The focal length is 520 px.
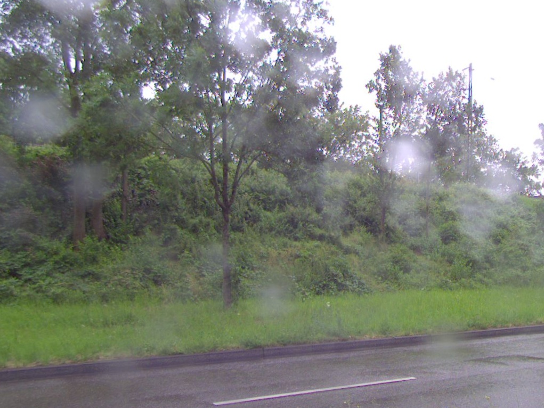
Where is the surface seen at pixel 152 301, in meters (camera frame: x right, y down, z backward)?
(-3.22, 2.57, -14.59)

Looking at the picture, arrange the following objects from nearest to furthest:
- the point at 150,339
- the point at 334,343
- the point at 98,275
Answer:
the point at 150,339, the point at 334,343, the point at 98,275

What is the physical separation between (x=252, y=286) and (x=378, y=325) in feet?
19.8

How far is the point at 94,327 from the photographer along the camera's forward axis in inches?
433

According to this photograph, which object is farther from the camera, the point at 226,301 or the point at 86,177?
the point at 86,177

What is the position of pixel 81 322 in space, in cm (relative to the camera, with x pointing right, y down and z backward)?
(-401, 245, -1158)

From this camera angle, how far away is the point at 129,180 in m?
20.3

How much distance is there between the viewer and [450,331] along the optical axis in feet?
37.5

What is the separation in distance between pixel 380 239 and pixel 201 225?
26.6 feet

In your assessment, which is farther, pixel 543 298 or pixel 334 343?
pixel 543 298

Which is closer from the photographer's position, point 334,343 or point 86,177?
point 334,343

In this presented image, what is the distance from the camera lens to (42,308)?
13.0m

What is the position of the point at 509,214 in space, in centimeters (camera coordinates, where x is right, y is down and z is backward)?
(1439, 53, -3048)

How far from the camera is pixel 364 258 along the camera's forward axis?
2012 cm

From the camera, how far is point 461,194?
31.5 metres

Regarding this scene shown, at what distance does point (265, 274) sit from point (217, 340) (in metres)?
8.14

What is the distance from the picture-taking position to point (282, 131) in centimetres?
1251

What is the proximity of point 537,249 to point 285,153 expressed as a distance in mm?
19550

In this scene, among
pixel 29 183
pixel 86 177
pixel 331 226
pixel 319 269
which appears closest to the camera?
pixel 319 269

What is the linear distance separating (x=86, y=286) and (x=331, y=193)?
45.0ft

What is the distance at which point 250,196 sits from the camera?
23339mm

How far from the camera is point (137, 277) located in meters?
16.4

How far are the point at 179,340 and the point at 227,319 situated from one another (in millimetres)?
2968
